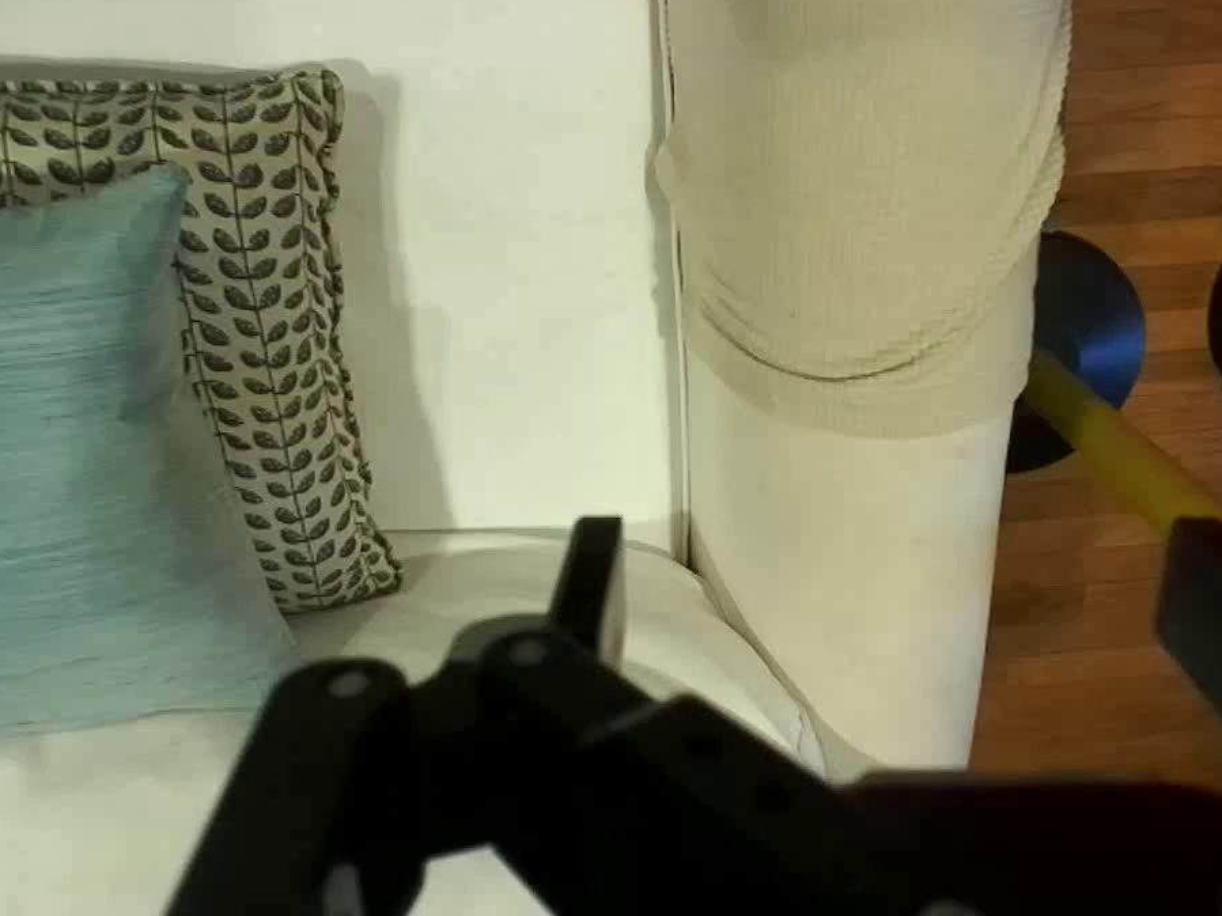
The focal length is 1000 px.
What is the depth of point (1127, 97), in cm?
132.9
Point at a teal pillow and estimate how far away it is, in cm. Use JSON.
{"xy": [48, 602], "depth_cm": 58.9}
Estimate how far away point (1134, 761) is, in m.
1.799
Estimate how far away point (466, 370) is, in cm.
84.2
